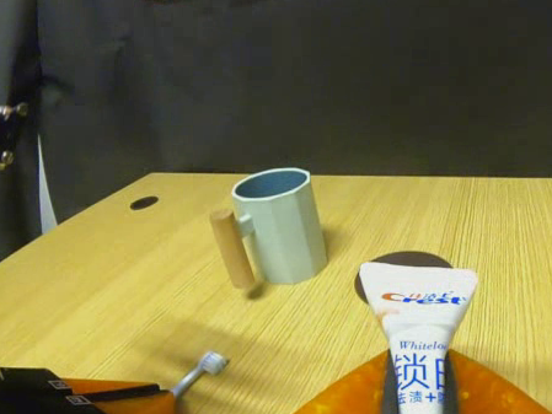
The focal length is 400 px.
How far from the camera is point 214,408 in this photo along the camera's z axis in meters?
0.249

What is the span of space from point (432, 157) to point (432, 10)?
0.222 metres

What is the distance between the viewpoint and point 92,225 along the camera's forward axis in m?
0.622

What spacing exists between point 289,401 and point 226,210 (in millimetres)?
178

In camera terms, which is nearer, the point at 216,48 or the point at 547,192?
the point at 547,192

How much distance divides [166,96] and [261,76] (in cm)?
22.4

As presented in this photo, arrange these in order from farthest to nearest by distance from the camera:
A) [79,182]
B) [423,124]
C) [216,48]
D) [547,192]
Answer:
[79,182], [216,48], [423,124], [547,192]

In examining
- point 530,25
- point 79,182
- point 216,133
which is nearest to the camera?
point 530,25

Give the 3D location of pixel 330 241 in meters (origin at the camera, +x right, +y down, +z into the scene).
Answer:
(0.057, 0.042, 0.420)

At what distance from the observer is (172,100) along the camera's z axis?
0.683m

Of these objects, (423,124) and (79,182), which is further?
(79,182)

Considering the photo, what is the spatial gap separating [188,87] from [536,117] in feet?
1.778

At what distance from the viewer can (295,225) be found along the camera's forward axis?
347 mm

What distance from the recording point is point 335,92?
50.9 centimetres

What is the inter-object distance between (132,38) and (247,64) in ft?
1.006

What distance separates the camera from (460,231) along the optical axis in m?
0.371

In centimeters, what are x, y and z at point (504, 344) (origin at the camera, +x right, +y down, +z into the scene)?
(15.0, 11.4, 22.6)

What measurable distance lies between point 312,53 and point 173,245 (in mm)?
332

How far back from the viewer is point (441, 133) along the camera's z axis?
1.515 ft

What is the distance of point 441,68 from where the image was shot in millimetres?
409

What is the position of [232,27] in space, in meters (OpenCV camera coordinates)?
(-0.085, -0.295, 0.537)

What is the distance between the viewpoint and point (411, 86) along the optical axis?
446 millimetres

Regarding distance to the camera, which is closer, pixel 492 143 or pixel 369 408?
pixel 369 408
